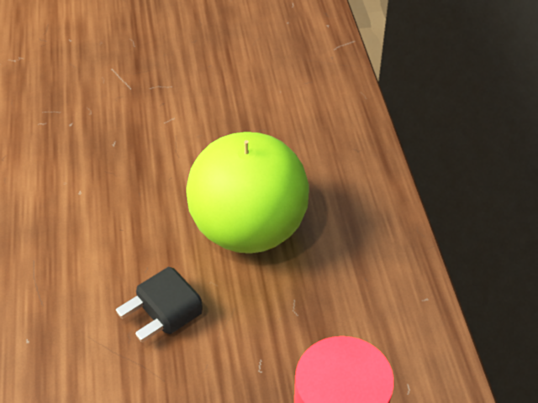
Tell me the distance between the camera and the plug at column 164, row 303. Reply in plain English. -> Depth: 21.3 inches.
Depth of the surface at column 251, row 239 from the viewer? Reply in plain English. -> It's 21.8 inches away.
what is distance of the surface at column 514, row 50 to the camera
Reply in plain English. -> Looks like 46.7 inches.
